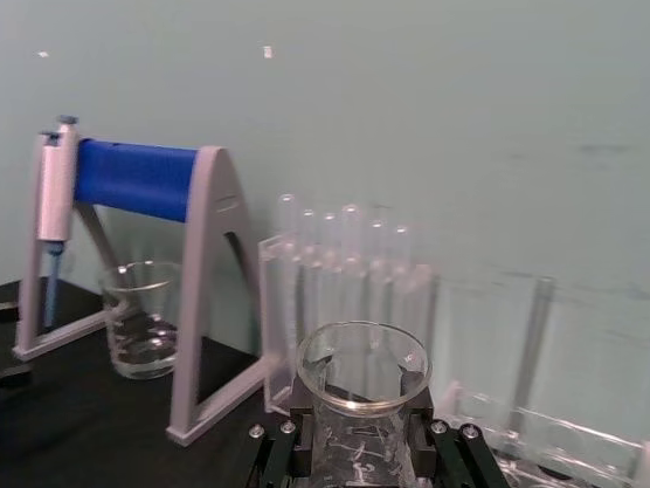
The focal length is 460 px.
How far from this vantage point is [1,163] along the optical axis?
830 mm

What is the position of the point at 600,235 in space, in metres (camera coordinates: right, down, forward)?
(0.202, -0.006, 0.330)

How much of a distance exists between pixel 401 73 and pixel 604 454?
349 mm

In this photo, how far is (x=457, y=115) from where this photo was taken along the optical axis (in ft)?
1.196

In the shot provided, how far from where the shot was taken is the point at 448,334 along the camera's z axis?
42.3 centimetres

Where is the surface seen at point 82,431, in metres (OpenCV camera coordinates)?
(-0.236, 0.182, 0.451)

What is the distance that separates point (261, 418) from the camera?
469 millimetres

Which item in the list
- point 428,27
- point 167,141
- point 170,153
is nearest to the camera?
point 428,27

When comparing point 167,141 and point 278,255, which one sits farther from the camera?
point 167,141

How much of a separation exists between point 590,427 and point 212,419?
1.122ft

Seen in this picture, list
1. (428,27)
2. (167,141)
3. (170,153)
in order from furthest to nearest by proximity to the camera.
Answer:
(167,141)
(170,153)
(428,27)

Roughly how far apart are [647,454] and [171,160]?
458 mm

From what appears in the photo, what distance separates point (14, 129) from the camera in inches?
30.40

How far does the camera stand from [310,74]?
1.414 feet

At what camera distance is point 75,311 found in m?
0.693

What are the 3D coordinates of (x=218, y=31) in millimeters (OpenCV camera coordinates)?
(-111, -221, 479)

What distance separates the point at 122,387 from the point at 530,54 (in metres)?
0.514

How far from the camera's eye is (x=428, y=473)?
137mm

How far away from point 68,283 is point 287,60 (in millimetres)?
576

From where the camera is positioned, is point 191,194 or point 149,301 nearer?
point 191,194

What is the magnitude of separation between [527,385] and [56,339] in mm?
559

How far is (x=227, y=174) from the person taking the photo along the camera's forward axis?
42.2cm

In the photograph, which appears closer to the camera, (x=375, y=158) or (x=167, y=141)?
(x=375, y=158)
